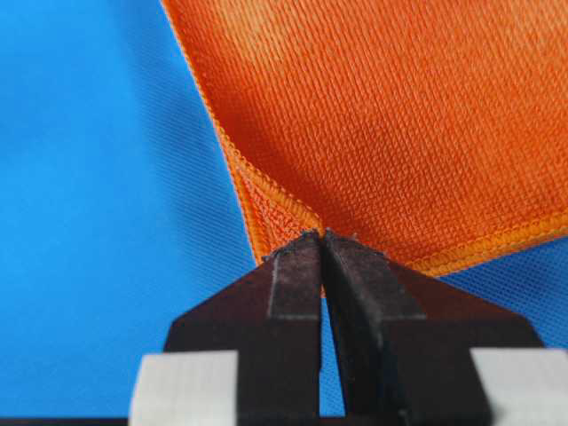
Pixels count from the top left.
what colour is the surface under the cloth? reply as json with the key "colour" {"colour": "blue"}
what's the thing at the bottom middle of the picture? it's the robot's gripper, with its dark fingers closed together.
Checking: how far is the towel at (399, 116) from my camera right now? 18.5 centimetres
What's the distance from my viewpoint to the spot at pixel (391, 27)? 19.0 centimetres
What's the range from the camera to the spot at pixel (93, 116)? 21.5 centimetres
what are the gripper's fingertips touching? the gripper's fingertips are at the folded corner of the cloth.
